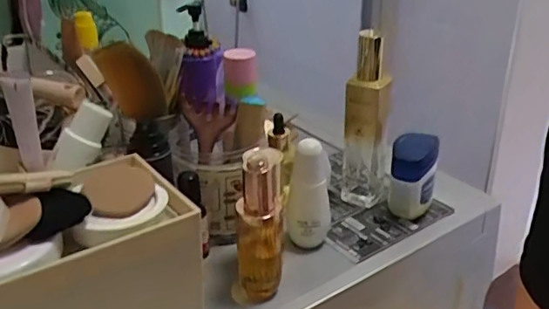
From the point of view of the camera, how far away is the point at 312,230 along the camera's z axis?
0.544 metres

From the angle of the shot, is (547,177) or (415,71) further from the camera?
(415,71)

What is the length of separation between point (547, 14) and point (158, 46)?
1.140 metres

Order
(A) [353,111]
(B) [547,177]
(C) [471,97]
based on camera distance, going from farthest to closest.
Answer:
(C) [471,97] → (A) [353,111] → (B) [547,177]

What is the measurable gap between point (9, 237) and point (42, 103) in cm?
31.9

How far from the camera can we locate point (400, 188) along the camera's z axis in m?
0.586

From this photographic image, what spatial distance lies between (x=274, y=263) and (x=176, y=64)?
26.1 cm

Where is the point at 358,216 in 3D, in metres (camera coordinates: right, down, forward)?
(0.091, 0.066, 0.614)

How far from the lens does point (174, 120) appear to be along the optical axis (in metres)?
0.585

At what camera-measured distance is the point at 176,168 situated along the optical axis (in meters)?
0.539

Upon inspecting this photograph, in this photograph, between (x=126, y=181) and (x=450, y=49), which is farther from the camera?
(x=450, y=49)

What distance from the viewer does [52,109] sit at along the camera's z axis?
0.639m

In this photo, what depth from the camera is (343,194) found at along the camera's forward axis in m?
0.645

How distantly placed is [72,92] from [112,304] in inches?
13.05

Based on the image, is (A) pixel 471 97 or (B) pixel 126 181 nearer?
(B) pixel 126 181

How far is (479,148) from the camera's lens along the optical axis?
5.447 ft

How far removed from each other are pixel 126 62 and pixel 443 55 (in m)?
1.116

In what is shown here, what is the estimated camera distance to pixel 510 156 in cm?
144.9

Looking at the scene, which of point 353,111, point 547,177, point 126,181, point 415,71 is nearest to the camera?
point 547,177

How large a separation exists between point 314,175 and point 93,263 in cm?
23.4

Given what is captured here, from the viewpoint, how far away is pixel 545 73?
142.3cm

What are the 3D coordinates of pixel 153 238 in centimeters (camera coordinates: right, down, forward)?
(-7.9, 5.5, 37.3)

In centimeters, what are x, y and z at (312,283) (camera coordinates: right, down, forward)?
(3.4, 11.7, 51.7)
